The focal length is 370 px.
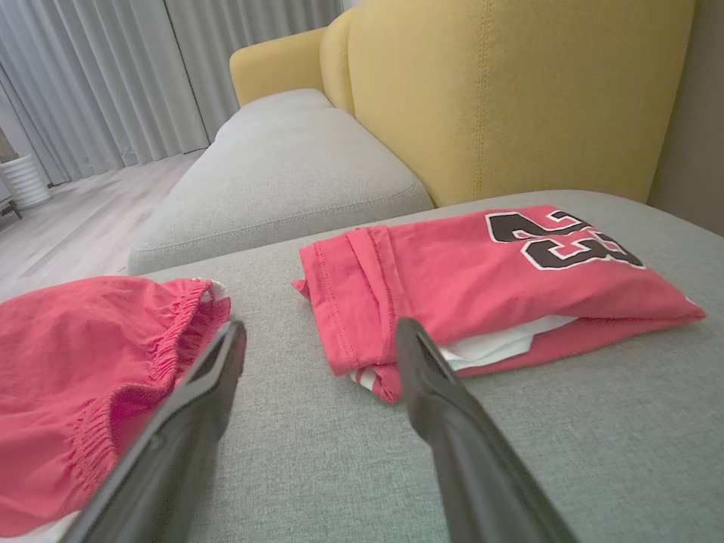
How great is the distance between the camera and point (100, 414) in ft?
0.58

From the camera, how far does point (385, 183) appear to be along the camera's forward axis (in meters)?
0.67

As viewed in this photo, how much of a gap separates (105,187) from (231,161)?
2576 millimetres

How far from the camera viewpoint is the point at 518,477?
61 mm

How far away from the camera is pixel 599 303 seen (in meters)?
0.22

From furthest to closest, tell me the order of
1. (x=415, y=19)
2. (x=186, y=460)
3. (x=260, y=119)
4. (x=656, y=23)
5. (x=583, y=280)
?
1. (x=260, y=119)
2. (x=415, y=19)
3. (x=656, y=23)
4. (x=583, y=280)
5. (x=186, y=460)

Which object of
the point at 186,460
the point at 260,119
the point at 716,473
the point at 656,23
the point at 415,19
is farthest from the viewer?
the point at 260,119

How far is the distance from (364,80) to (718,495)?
1.26m

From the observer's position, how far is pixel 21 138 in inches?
117.75

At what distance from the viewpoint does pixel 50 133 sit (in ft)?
10.34

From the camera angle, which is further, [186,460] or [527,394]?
[527,394]

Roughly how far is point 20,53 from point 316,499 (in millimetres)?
4380

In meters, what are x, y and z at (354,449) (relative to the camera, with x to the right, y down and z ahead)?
(-0.004, 0.092, 0.186)

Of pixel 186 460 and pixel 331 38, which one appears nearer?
pixel 186 460

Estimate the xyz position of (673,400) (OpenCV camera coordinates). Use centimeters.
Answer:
(15.7, 6.5, 19.7)

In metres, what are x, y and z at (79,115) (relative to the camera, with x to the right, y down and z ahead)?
(-2.558, -1.439, 3.144)

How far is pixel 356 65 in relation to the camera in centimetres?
132.1

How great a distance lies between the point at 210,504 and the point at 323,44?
244.9 cm

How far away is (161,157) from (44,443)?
12.888 feet

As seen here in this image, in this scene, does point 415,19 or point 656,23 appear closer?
point 656,23

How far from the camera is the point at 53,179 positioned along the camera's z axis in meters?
3.32

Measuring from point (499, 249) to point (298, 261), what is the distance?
0.621 ft

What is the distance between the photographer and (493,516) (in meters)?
0.06
